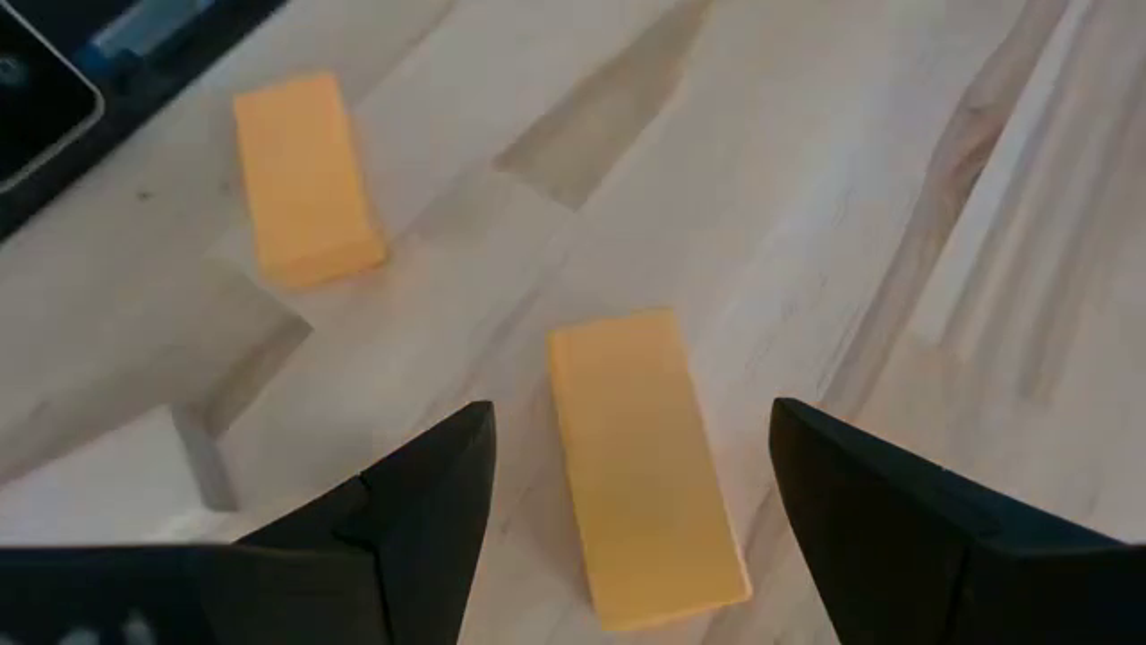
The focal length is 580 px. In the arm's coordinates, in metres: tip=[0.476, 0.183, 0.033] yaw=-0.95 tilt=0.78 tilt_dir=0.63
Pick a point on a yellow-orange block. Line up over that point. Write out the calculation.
Yellow-orange block: pixel (640, 482)
Going straight down, the gripper lands at: (636, 433)
Gap right in the picture: about 0.000 m
Gap up in the picture: about -0.010 m
Picture right, in the arm's axes = (cos(yaw), sin(yaw)) = (cos(-0.95), sin(-0.95)) = (0.582, -0.813)
Picture up, in the arm's axes = (-sin(yaw), cos(yaw)) = (0.813, 0.582)
Move = gap right * picture right + gap up * picture up = 0.000 * (0.582, -0.813) + (-0.010) * (0.813, 0.582) = (-0.008, -0.006) m
Target = tip + move = (0.476, 0.183) + (-0.008, -0.006) = (0.468, 0.177) m
Length of the move = sqrt((-0.008)^2 + (-0.006)^2) = 0.010 m
Lined up before moving (within 0.02 m)? 0.010 < 0.02, so yes
